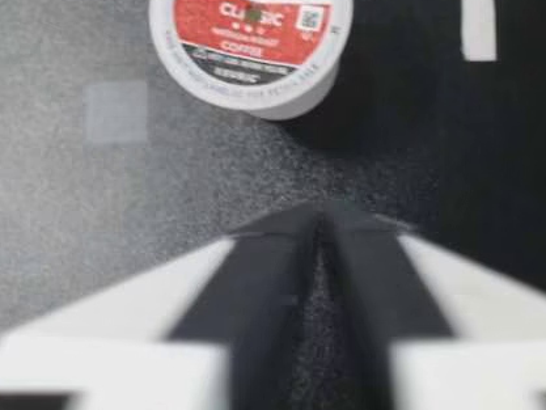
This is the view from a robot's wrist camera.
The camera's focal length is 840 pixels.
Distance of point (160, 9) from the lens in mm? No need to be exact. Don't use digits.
Two hundred six millimetres
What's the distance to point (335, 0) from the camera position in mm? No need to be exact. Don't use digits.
Two hundred millimetres
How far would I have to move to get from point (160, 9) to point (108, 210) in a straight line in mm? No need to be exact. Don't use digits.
Sixty-seven millimetres
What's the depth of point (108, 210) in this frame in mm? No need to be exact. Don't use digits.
Two hundred forty-six millimetres
